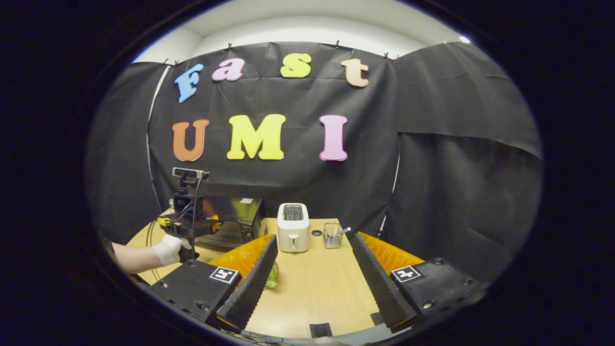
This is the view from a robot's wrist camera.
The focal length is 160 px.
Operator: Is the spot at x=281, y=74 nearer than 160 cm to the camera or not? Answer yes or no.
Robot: Yes.
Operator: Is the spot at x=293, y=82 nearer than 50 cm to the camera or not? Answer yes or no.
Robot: No.
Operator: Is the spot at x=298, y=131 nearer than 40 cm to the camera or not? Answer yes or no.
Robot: No.
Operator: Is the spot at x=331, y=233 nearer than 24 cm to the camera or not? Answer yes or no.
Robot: No.
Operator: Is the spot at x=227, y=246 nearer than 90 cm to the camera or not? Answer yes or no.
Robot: Yes.
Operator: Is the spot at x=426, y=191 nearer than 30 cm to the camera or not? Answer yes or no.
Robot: No.
